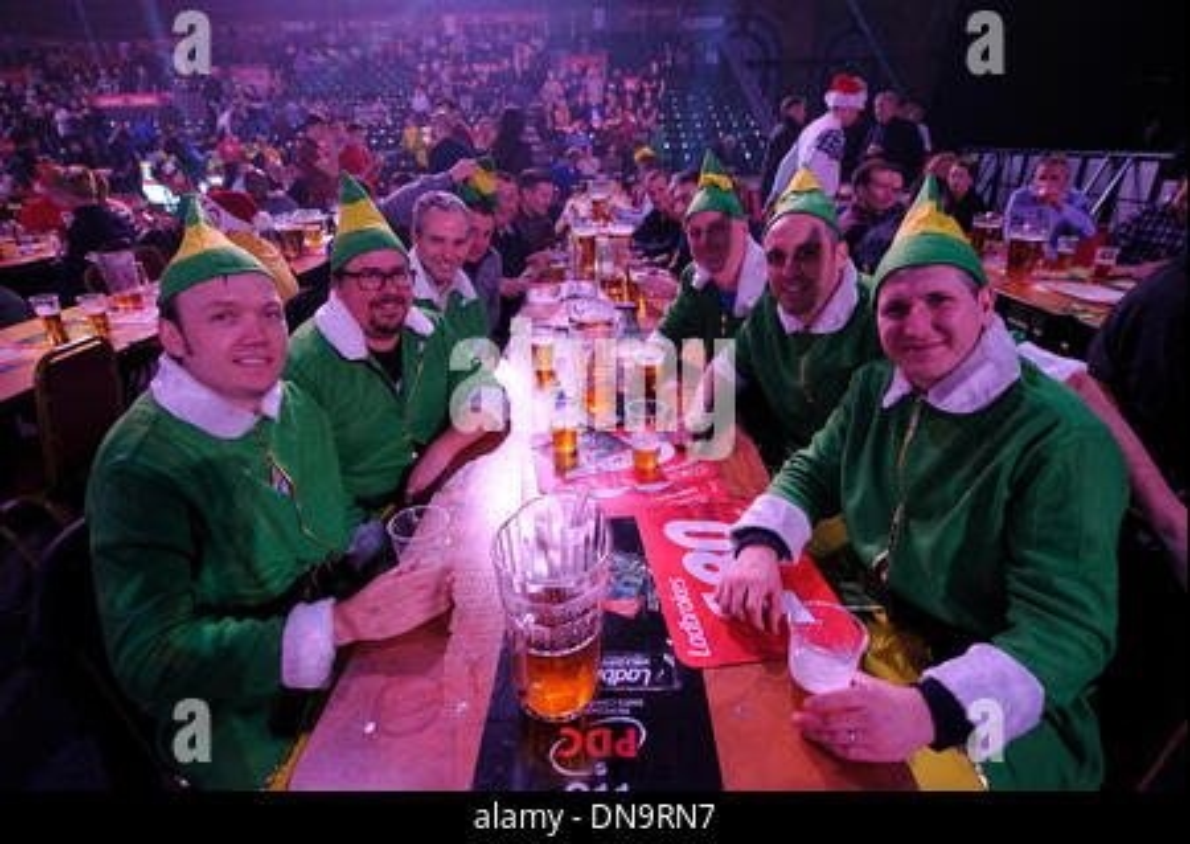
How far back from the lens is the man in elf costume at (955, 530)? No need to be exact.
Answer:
42in
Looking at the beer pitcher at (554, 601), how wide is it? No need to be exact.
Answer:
5in
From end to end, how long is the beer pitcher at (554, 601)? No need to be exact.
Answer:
11in
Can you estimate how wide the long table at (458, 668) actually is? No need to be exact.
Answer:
27in
